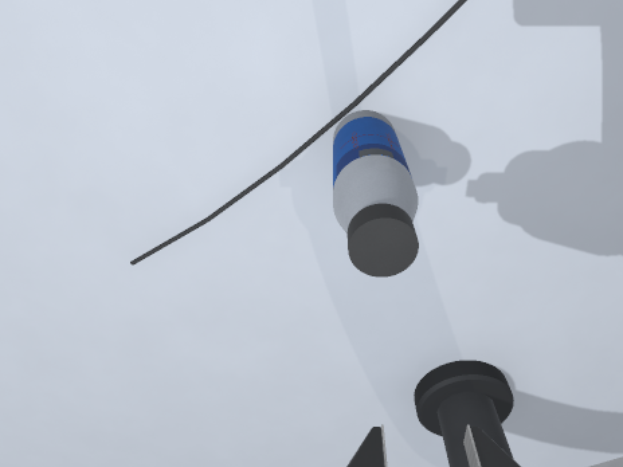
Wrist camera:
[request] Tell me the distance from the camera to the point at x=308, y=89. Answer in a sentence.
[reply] The point at x=308, y=89 sits about 28.9 centimetres away.
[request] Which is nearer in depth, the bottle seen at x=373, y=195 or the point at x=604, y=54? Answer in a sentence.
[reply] That would be the bottle seen at x=373, y=195.
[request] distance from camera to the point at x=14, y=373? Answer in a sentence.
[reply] It's about 43.4 centimetres away.
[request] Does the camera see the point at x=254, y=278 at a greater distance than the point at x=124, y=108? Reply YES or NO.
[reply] YES
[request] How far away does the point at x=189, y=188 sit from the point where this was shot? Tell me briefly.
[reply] 32.9 centimetres from the camera.
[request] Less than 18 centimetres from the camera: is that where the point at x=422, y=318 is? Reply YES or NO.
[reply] NO
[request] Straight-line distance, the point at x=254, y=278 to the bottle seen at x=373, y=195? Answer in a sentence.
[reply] I get 18.9 centimetres.
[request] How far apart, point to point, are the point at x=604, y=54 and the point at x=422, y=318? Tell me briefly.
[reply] About 23.2 centimetres, straight-line.
